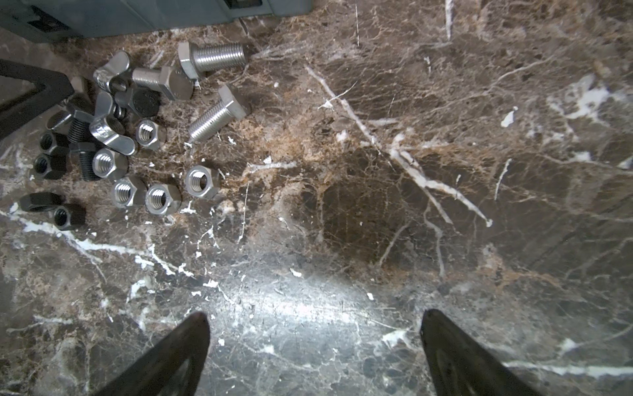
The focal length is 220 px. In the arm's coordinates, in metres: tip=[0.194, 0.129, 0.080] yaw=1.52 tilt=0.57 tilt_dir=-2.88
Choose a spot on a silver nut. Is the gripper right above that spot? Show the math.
Silver nut: pixel (163, 200)
Going straight down, the gripper lands at: (335, 276)
Error right in the image ≈ -0.153 m
Error up in the image ≈ 0.053 m
Image right, in the arm's axes = (cos(yaw), sin(yaw)) = (cos(1.52), sin(1.52)) = (0.051, 0.999)
Image up, in the arm's axes = (-sin(yaw), cos(yaw)) = (-0.999, 0.051)
Move = error right × image right + error up × image up = -0.153 × (0.051, 0.999) + 0.053 × (-0.999, 0.051) = (-0.061, -0.150) m
Target = tip + move = (0.194, 0.129) + (-0.061, -0.150) = (0.133, -0.021) m
Length of the move = √((-0.061)² + (-0.150)²) = 0.162 m
Lined up (within 0.02 m)? 0.162 ≥ 0.02, so no
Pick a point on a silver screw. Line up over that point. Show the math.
Silver screw: pixel (212, 58)
Going straight down, the gripper lands at: (335, 276)
Error right in the image ≈ -0.097 m
Error up in the image ≈ 0.158 m
Image right, in the arm's axes = (cos(yaw), sin(yaw)) = (cos(1.52), sin(1.52)) = (0.051, 0.999)
Image up, in the arm's axes = (-sin(yaw), cos(yaw)) = (-0.999, 0.051)
Move = error right × image right + error up × image up = -0.097 × (0.051, 0.999) + 0.158 × (-0.999, 0.051) = (-0.163, -0.089) m
Target = tip + move = (0.194, 0.129) + (-0.163, -0.089) = (0.031, 0.040) m
Length of the move = √((-0.163)² + (-0.089)²) = 0.186 m
Lined up before the move (within 0.02 m)? 0.186 ≥ 0.02, so no
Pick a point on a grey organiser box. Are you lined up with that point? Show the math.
Grey organiser box: pixel (124, 18)
Going straight down, the gripper lands at: (335, 276)
Error right in the image ≈ -0.178 m
Error up in the image ≈ 0.196 m
Image right, in the arm's axes = (cos(yaw), sin(yaw)) = (cos(1.52), sin(1.52)) = (0.051, 0.999)
Image up, in the arm's axes = (-sin(yaw), cos(yaw)) = (-0.999, 0.051)
Move = error right × image right + error up × image up = -0.178 × (0.051, 0.999) + 0.196 × (-0.999, 0.051) = (-0.205, -0.168) m
Target = tip + move = (0.194, 0.129) + (-0.205, -0.168) = (-0.011, -0.039) m
Length of the move = √((-0.205)² + (-0.168)²) = 0.265 m
Lined up (within 0.02 m)? 0.265 ≥ 0.02, so no
